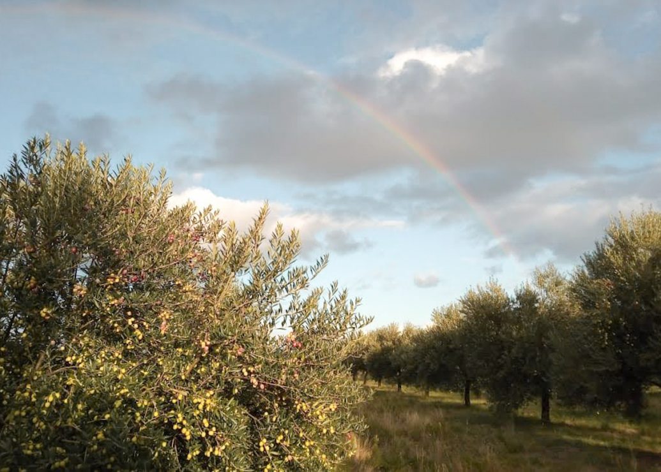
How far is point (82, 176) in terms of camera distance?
7512 millimetres

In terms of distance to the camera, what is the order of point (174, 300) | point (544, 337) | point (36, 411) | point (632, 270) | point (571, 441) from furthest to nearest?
point (544, 337) → point (571, 441) → point (632, 270) → point (174, 300) → point (36, 411)

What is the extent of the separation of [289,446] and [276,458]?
26 cm

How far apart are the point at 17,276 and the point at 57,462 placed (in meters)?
2.68

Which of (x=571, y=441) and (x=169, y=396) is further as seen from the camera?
(x=571, y=441)

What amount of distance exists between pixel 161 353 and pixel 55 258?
2.03 m

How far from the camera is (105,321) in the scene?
687 centimetres

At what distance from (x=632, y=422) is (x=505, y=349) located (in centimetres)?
794

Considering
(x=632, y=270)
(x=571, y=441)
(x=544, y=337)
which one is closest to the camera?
(x=632, y=270)

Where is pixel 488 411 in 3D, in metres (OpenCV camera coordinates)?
(11.70, 12.99, 33.91)

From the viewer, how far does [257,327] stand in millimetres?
6957

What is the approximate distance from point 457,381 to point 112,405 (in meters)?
38.4

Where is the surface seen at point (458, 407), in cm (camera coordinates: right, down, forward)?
(1059, 1427, 3806)

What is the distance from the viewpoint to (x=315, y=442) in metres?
7.12

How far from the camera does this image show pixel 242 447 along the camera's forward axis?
6629 mm

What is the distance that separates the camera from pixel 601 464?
17.2 metres

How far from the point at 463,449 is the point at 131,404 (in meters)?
16.2

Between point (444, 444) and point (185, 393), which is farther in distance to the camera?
point (444, 444)

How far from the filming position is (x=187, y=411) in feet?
19.8

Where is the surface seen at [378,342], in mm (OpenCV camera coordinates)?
(7010, 15562, 67188)

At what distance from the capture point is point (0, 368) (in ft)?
21.1

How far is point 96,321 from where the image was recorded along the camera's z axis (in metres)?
6.98
